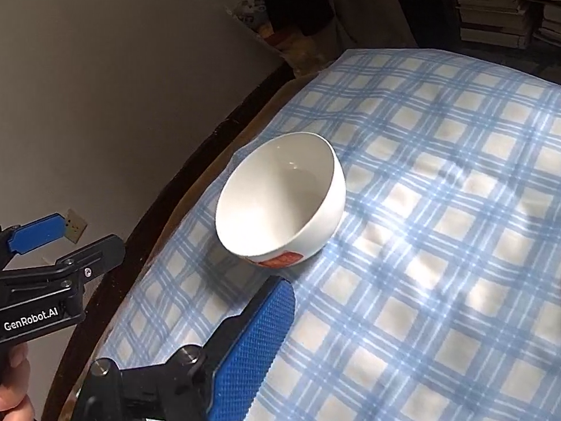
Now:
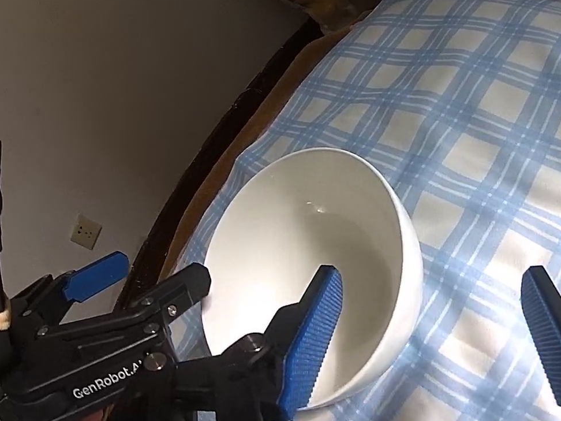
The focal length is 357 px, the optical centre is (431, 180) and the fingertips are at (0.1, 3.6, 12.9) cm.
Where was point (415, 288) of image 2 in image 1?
[338, 209]
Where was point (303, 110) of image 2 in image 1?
[283, 124]
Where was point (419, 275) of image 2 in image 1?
[342, 203]
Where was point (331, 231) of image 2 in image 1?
[297, 184]
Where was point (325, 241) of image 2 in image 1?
[292, 191]
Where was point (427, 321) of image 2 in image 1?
[346, 231]
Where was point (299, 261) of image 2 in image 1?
[276, 202]
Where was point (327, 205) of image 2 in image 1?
[299, 164]
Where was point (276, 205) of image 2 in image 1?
[266, 166]
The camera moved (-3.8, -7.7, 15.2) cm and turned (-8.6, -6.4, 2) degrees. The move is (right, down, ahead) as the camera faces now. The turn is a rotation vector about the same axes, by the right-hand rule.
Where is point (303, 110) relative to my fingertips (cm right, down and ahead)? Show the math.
Match in image 1: (283, 124)
Lens distortion: large, but it has little effect on this depth
With the camera's turn undone = (283, 124) rotated by (8.6, 6.4, -2) degrees = (321, 75)
Shift in y = 75 - 110 = -35 px
Pixels from centre = 75 - 180 = -105 px
Depth = (focal length * move down - pixels from centre * move ahead) / shift = (357 * (-7.7) - (-105) * 15.2) / (-35) = (-2748.9 - (-1596)) / (-35) = -1152.9 / (-35) = 32.9 cm
Right of the camera: about -12.5 cm
Down from the camera: about -6.9 cm
Offset = (right, down, depth) - fingertips = (-12.5, -6.9, 32.9) - (0.1, 3.6, 12.9) = (-12.6, -10.5, 20.0) cm
Would closing now pinch that exact spot? no
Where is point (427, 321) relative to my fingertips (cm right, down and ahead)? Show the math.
Match in image 1: (346, 231)
Lens distortion: small
With the camera's turn undone = (346, 231) rotated by (8.6, 6.4, -2) degrees = (389, 179)
Shift in y = 179 - 321 = -142 px
Pixels from centre = 179 - 180 = -1 px
Depth = (focal length * move down - pixels from centre * move ahead) / shift = (357 * (-7.7) - (-1) * 15.2) / (-142) = (-2748.9 - (-15.2)) / (-142) = -2733.7 / (-142) = 19.3 cm
Right of the camera: about -0.2 cm
Down from the camera: about 8.1 cm
Offset = (right, down, depth) - fingertips = (-0.2, 8.1, 19.3) - (0.1, 3.6, 12.9) = (-0.3, 4.5, 6.4) cm
Would closing now pinch that exact spot? no
